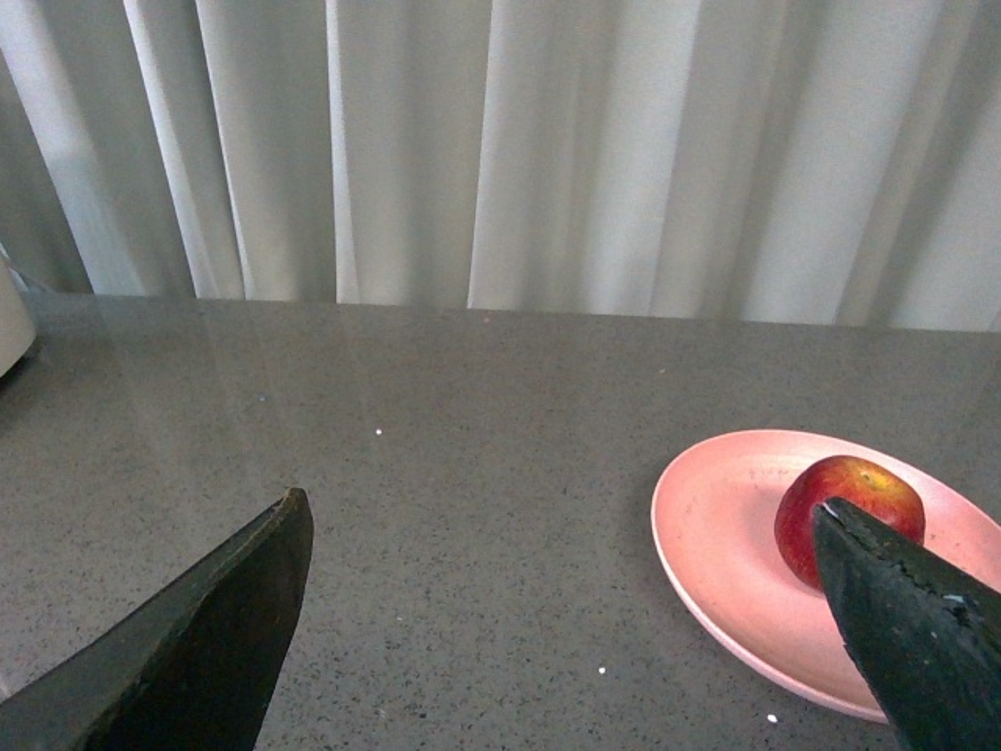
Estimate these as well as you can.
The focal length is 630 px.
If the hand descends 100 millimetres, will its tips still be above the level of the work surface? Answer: Yes
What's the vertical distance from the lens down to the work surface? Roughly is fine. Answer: About 309 millimetres
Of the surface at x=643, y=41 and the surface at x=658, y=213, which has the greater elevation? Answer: The surface at x=643, y=41
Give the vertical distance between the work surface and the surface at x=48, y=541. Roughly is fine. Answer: About 0 millimetres
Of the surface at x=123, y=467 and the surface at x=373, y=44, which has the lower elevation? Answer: The surface at x=123, y=467
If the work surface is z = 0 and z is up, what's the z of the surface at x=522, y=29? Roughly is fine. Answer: About 292 millimetres
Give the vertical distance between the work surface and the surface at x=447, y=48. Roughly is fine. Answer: About 275 millimetres
